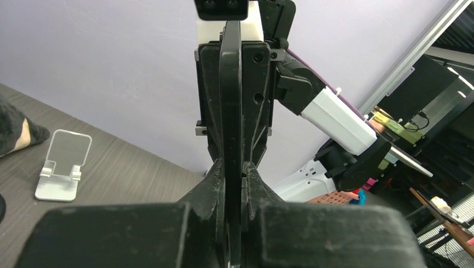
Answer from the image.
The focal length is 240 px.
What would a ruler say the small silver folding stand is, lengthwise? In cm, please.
13.8 centimeters.

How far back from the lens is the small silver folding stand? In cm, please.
47.6 centimeters.

